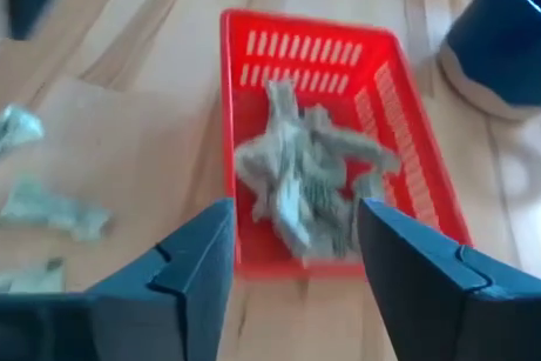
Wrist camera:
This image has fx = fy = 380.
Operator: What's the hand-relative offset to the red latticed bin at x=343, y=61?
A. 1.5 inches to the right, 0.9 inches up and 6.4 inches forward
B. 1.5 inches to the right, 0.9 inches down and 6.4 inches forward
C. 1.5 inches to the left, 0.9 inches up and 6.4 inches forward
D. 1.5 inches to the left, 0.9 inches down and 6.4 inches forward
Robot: A.
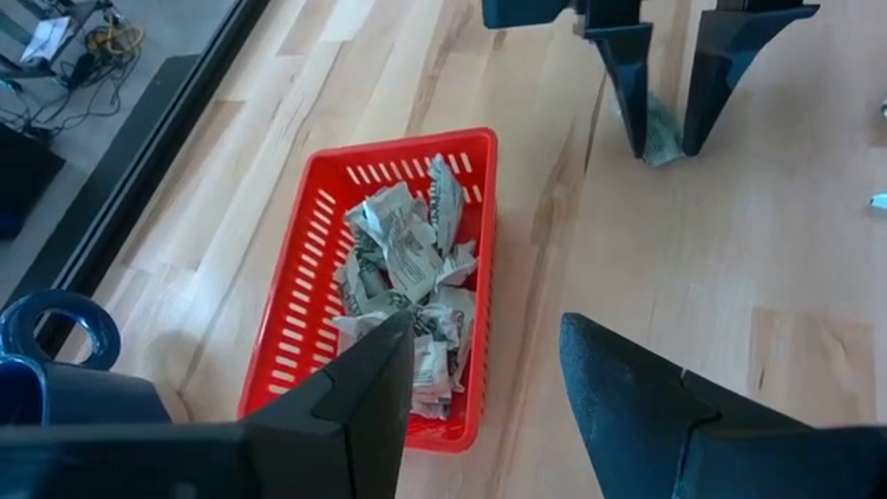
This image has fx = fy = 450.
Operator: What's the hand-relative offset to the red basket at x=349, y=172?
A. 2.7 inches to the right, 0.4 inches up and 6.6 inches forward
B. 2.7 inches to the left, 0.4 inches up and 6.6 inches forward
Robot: B.
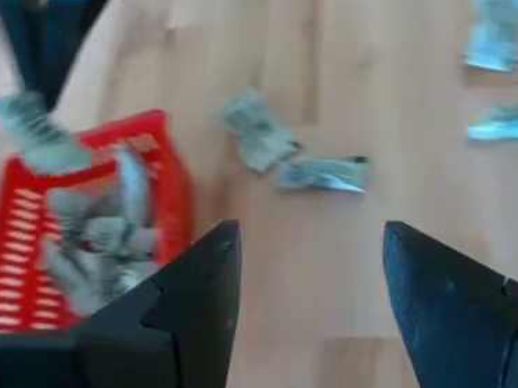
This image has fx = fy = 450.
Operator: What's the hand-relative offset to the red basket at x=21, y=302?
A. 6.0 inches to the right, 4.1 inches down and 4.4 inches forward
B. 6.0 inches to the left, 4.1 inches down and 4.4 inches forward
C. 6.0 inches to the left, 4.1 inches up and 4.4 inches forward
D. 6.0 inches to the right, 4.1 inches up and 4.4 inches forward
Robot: B.
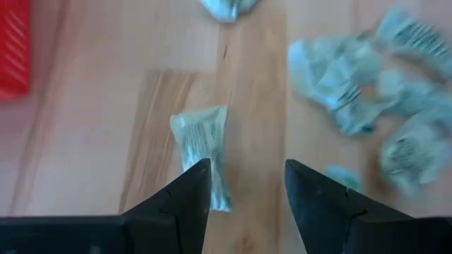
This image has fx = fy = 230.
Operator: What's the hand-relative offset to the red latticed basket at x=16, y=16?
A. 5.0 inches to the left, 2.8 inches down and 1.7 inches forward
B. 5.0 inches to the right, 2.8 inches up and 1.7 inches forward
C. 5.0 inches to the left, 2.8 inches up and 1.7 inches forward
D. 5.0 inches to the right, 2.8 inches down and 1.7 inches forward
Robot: C.
